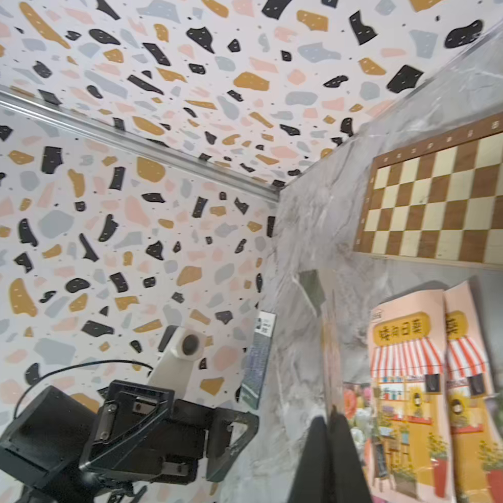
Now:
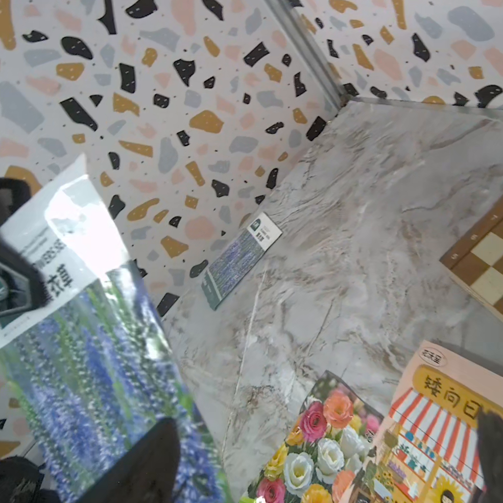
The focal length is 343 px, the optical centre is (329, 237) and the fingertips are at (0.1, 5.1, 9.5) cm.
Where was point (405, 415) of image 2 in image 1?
[378, 368]
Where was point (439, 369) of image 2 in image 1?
[382, 320]
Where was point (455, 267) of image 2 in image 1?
[361, 248]
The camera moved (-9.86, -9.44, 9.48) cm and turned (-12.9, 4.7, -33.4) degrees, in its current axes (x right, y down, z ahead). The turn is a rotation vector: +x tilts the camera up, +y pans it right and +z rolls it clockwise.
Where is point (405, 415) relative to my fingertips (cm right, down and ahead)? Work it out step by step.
Match in image 1: (378, 368)
Lens distortion: small
Corrected for the turn = (378, 368) rotated by (12.9, -4.7, 33.4) degrees = (295, 286)
Shift in y = 286 - 415 = -129 px
Pixels from centre = 286 - 237 = 49 px
Depth = (focal length * move down - pixels from centre * move ahead) / shift = (343 * (-9.44) - 49 * 9.48) / (-129) = (-3237.92 - 464.52) / (-129) = -3702.44 / (-129) = 28.7 cm
Right of the camera ~ 6.4 cm
Down from the camera ~ 13.9 cm
Offset = (right, down, depth) - fingertips = (6.4, 13.9, 28.7) - (0.1, 5.1, 9.5) = (6.3, 8.8, 19.2) cm
Between the fingers? no
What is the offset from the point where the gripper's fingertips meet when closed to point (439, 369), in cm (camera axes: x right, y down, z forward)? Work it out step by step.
Match in image 1: (382, 320)
Lens distortion: small
Corrected for the turn = (382, 320) rotated by (12.9, -4.7, 33.4) degrees = (323, 252)
Shift in y = 252 - 369 = -117 px
Pixels from centre = 252 - 237 = 15 px
Depth = (focal length * move down - pixels from centre * move ahead) / shift = (343 * (-9.44) - 15 * 9.48) / (-117) = (-3237.92 - 142.2) / (-117) = -3380.12 / (-117) = 28.9 cm
Right of the camera ~ 9.3 cm
Down from the camera ~ 10.4 cm
Offset = (right, down, depth) - fingertips = (9.3, 10.4, 28.9) - (0.1, 5.1, 9.5) = (9.2, 5.3, 19.4) cm
Between the fingers? no
